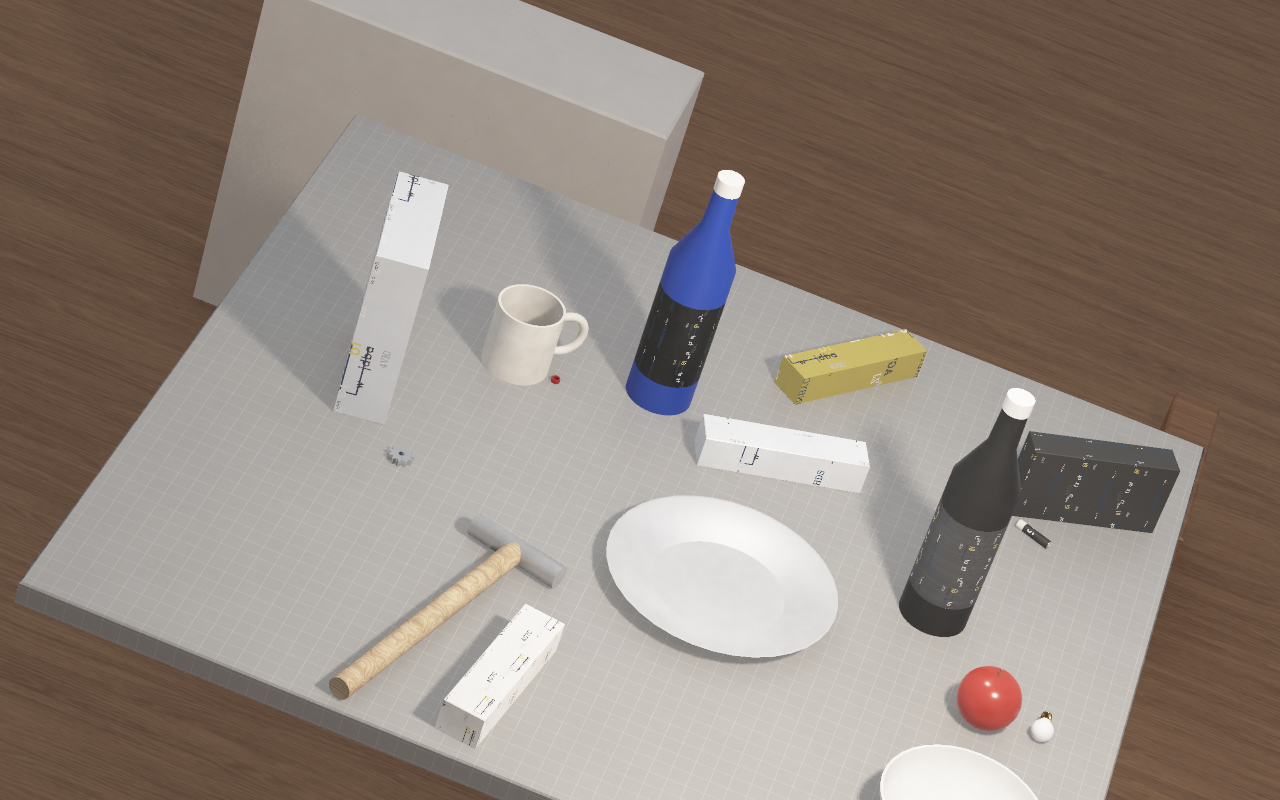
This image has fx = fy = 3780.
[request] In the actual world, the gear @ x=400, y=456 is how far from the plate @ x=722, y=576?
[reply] roughly 0.36 metres
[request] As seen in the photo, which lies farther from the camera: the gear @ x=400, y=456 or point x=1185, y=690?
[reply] The farther one is point x=1185, y=690.
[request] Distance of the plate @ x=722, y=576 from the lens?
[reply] It's roughly 4.00 metres from the lens.
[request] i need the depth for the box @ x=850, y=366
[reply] Roughly 4.30 metres.
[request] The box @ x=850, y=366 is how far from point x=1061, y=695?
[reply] Somewhere around 0.51 metres.
